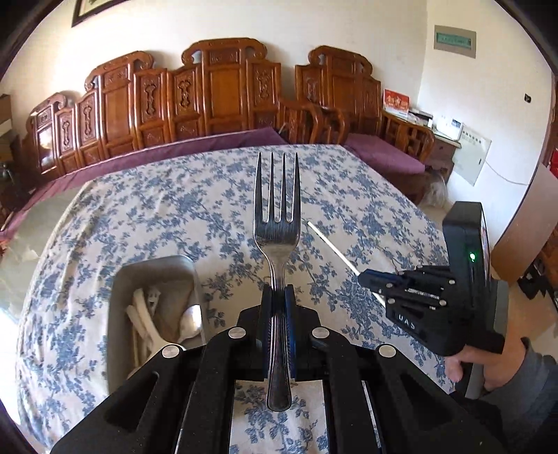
Question: which is nearer, the blue floral tablecloth at x=157, y=217 or the grey metal utensil bin at x=117, y=314
Answer: The grey metal utensil bin.

Question: Tell me whether the steel fork at x=277, y=224 is closer to the camera than the spot at x=331, y=253.
Answer: Yes.

Question: For this photo, is the spot at x=244, y=86 or the chopstick at x=333, y=248 closer to the camera?
Answer: The chopstick at x=333, y=248.

